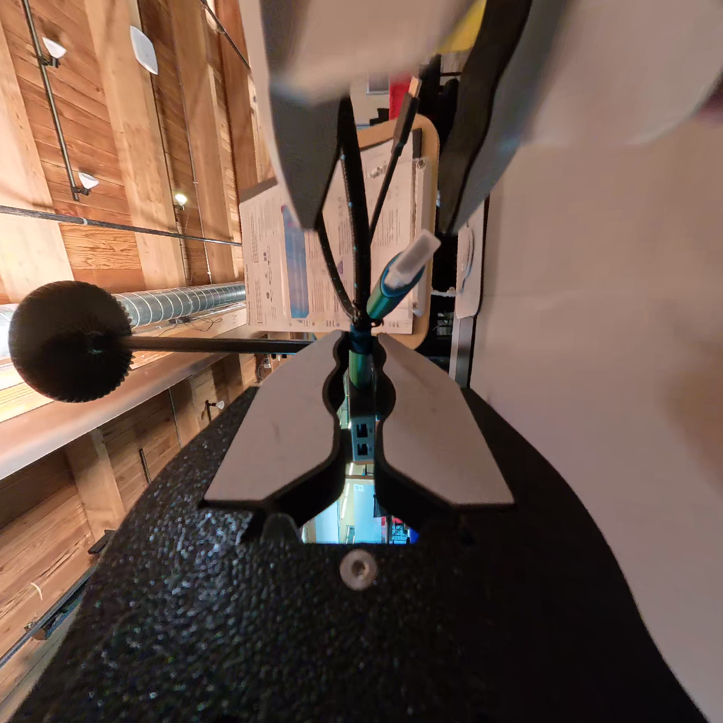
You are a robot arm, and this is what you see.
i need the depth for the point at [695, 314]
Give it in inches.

5.7 in

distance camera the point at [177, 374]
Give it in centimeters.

253.2 cm

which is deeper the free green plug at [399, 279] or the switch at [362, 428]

the switch

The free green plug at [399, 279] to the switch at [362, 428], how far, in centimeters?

7.2 cm

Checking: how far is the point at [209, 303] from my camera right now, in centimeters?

310.0 cm

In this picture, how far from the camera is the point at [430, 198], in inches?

16.8 in

